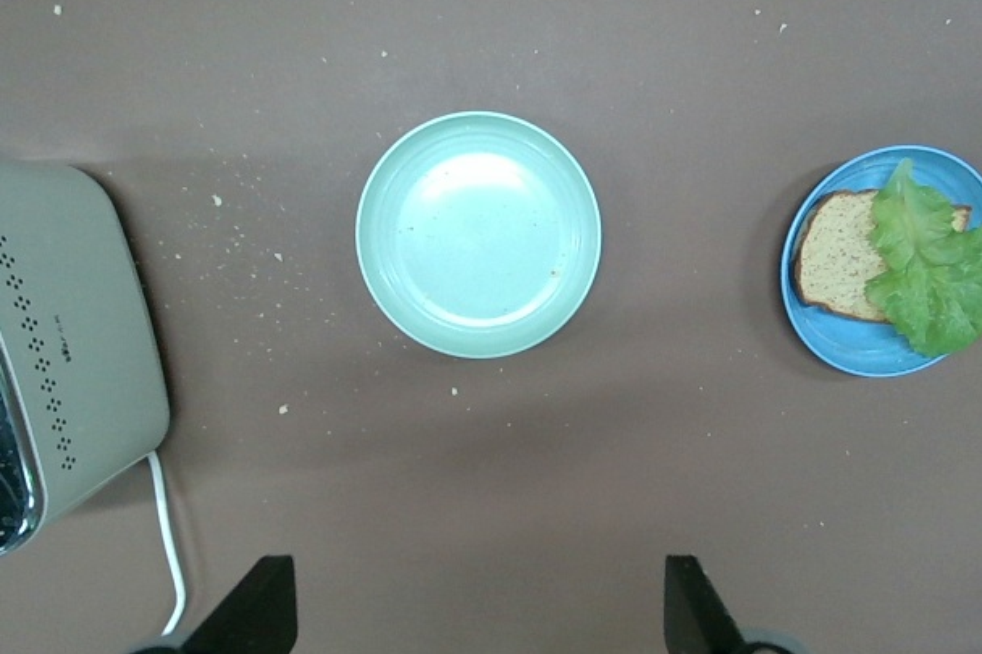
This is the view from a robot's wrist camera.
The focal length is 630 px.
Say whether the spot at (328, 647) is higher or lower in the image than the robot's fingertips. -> lower
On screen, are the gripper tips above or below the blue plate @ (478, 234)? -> below
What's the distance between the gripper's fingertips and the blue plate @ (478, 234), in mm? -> 388
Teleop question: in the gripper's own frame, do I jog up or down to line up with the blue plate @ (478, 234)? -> up
